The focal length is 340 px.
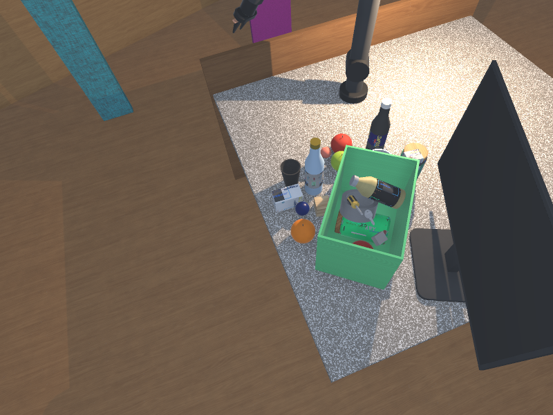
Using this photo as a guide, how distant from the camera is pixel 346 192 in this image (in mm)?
978

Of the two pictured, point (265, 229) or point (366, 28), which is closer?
point (366, 28)

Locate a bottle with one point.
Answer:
(379,191)

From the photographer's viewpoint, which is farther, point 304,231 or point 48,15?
point 48,15

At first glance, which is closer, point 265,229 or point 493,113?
point 493,113

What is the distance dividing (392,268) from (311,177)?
0.38m

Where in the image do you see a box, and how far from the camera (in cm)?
(287, 197), 106.5 cm

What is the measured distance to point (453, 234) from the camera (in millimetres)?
903

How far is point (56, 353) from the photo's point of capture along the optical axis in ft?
4.97

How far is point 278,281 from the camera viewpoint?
1616mm

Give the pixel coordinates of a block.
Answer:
[379, 238]

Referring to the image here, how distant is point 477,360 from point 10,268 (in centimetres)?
209.8

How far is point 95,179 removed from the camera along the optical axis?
2025mm

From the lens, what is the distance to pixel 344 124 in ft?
4.22

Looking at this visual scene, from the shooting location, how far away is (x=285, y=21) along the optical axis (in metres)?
2.35

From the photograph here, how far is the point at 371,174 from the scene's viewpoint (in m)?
1.01

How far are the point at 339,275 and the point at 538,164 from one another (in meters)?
0.80

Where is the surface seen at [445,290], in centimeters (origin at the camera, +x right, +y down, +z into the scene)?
(46.6, 22.8, 92.6)

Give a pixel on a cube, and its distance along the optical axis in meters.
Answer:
[321,205], 1.054 meters

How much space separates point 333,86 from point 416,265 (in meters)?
0.82

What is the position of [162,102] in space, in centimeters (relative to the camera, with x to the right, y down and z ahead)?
(-79.2, -72.9, 234.1)
